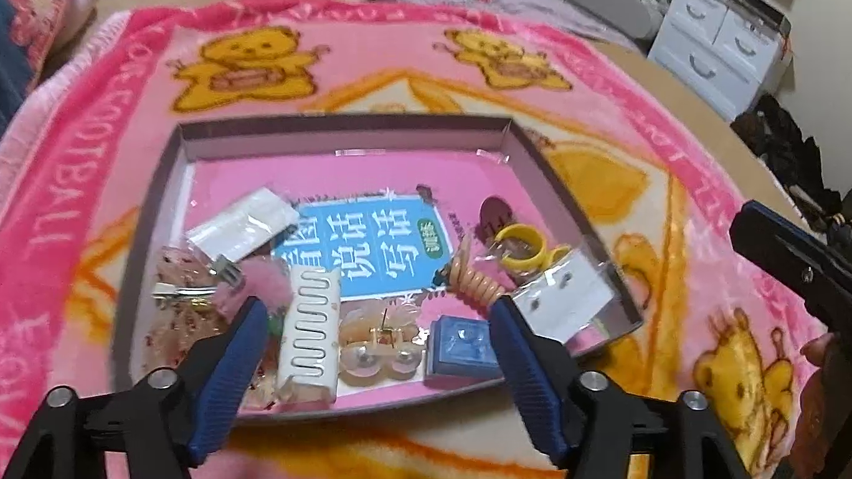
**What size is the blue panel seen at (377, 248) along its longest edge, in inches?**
4.7in.

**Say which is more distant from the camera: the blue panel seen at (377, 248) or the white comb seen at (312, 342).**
The blue panel.

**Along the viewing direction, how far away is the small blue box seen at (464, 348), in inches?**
7.4in.

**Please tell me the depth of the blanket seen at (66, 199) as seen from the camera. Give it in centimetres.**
25.4cm.

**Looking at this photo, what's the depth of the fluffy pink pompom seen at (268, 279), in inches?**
6.8in.

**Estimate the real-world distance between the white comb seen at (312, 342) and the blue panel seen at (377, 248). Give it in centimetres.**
9.9cm.

